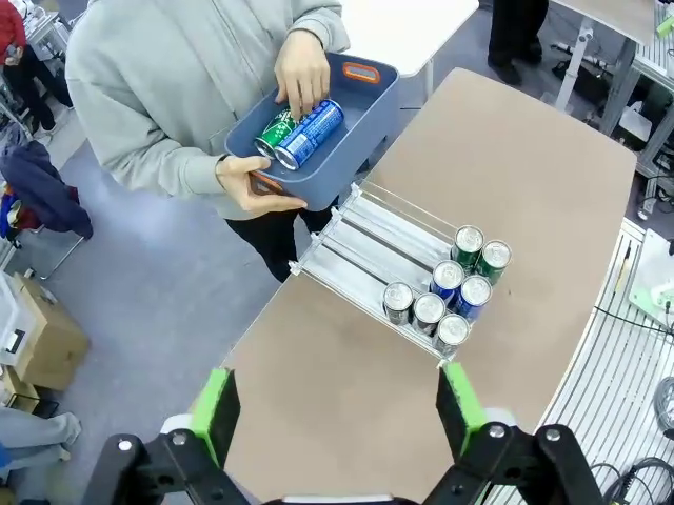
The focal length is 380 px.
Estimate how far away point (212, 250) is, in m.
1.922
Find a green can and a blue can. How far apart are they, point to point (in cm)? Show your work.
Green can: pixel (495, 258), depth ≈ 60.5 cm
Blue can: pixel (300, 144), depth ≈ 59.1 cm
Gap across the image ≈ 37.4 cm
Depth gap = 60.5 - 59.1 = 1.4 cm
Total distance = √(gap across the image² + depth gap²) = √(37.4² + 1.4²) = 37.4 cm
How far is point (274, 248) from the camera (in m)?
1.112
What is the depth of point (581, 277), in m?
0.700
